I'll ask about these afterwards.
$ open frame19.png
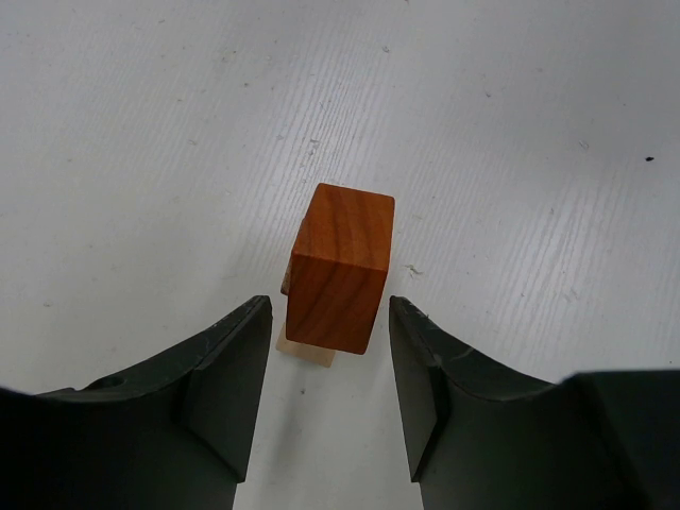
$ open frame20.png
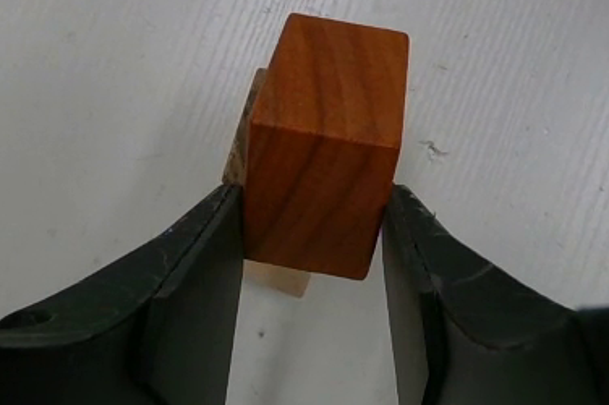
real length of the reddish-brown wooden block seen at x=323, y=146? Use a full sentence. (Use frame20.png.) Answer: The longest visible dimension of the reddish-brown wooden block seen at x=323, y=146 is 58 mm.
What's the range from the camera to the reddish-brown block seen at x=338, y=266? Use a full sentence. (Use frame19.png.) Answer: The depth of the reddish-brown block seen at x=338, y=266 is 124 mm.
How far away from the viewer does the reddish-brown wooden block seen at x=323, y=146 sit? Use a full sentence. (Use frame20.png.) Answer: The reddish-brown wooden block seen at x=323, y=146 appears at a camera distance of 124 mm.
